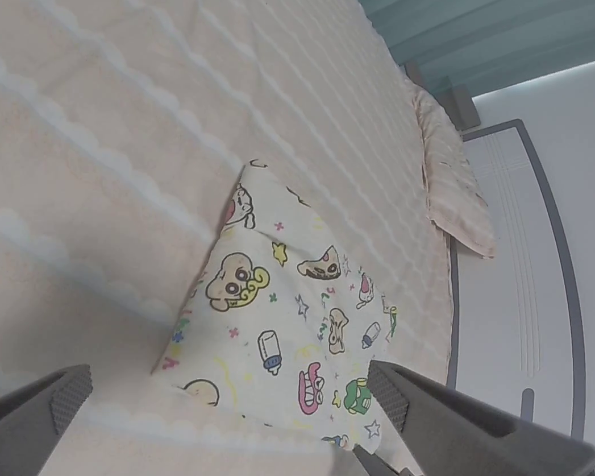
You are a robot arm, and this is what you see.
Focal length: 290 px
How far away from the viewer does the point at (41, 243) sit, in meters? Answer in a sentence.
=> The z-distance from the camera to the point at (41, 243) is 0.128 m.
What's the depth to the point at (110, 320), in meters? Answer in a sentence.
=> The depth of the point at (110, 320) is 0.157 m.
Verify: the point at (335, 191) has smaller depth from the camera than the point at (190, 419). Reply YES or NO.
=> NO
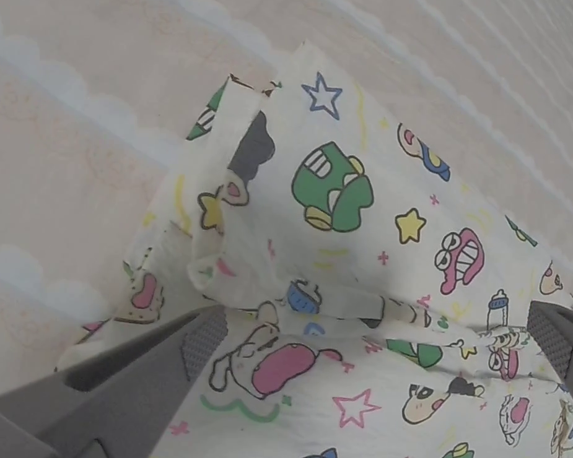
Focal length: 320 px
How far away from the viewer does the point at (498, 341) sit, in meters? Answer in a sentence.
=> The z-distance from the camera to the point at (498, 341) is 0.200 m.
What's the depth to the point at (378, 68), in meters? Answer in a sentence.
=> The depth of the point at (378, 68) is 0.196 m.
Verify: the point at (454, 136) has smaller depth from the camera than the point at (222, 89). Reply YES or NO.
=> NO
